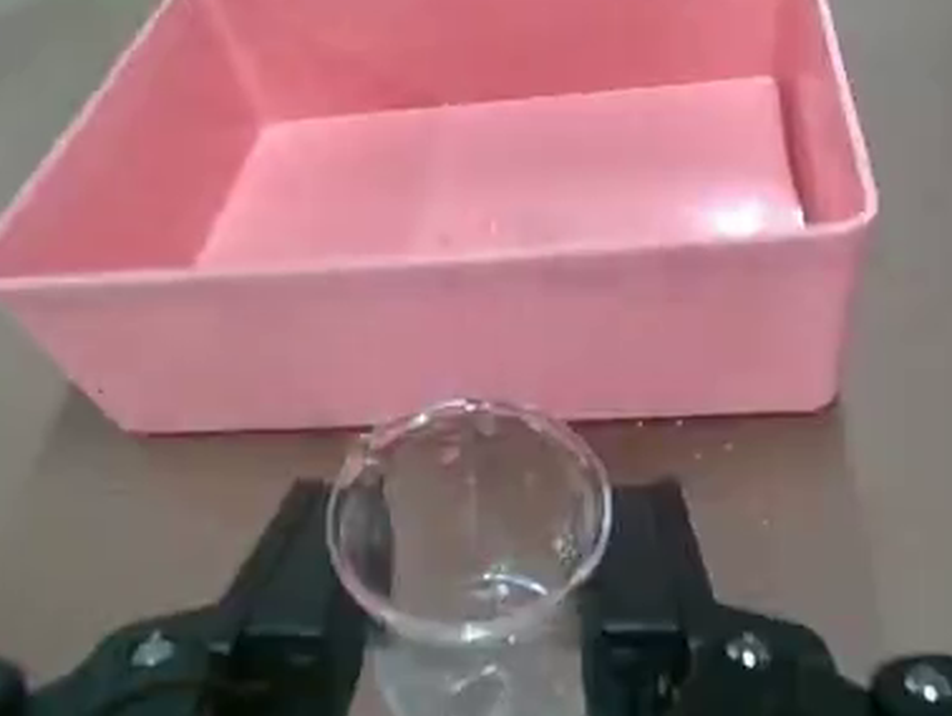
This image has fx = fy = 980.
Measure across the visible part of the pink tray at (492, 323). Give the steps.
True size ≈ 32.0 cm
Edge pixels: (25, 182), (868, 150)
Size in the image = sqrt((868 - 25)^2 + (182 - 150)^2) = 844 px
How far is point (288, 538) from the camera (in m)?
0.129
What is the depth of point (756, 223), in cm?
44.6
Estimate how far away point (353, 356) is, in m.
0.358
